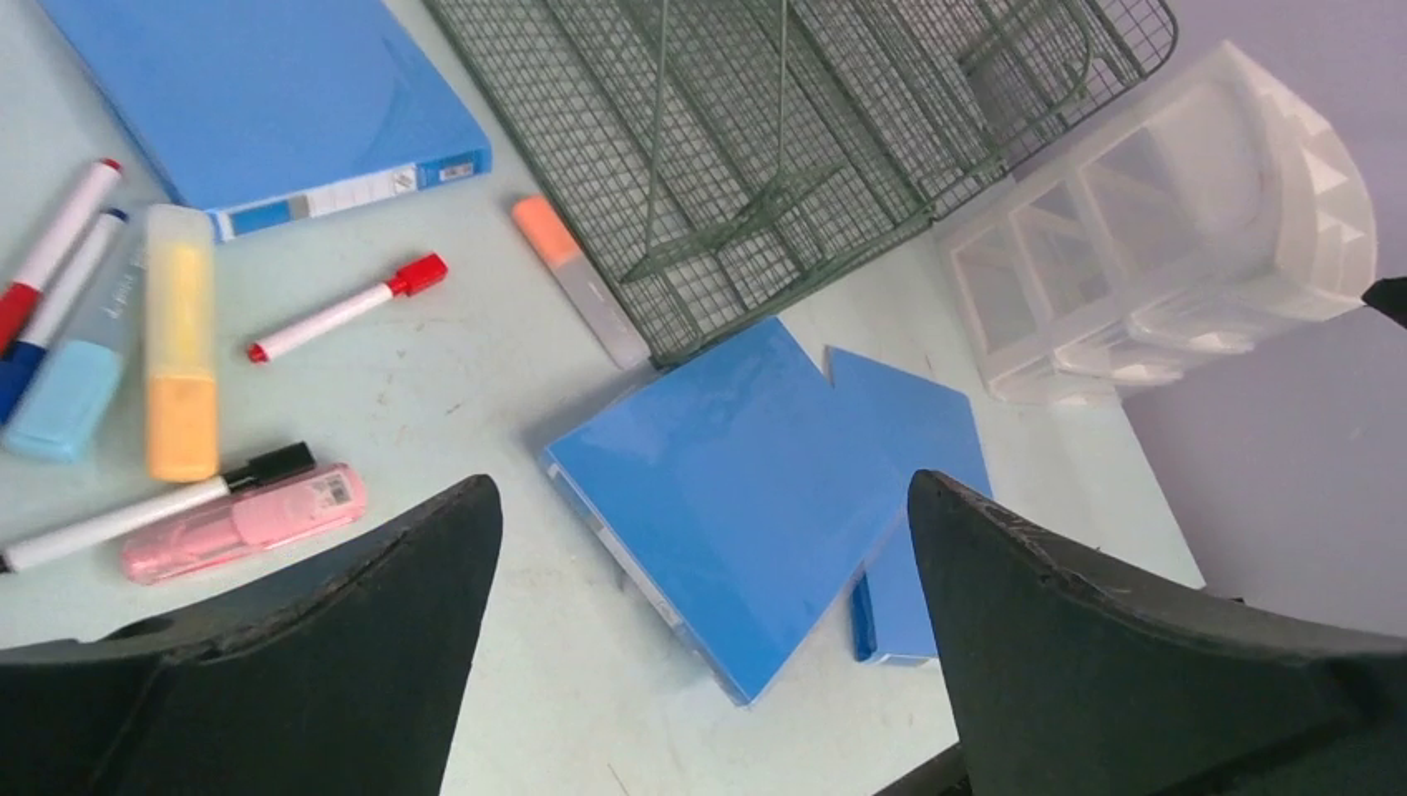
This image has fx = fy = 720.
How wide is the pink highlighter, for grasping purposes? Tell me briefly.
About 24 millimeters.
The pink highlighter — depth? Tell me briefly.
Depth: 300 millimeters.
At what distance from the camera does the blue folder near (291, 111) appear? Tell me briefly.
About 358 millimeters from the camera.
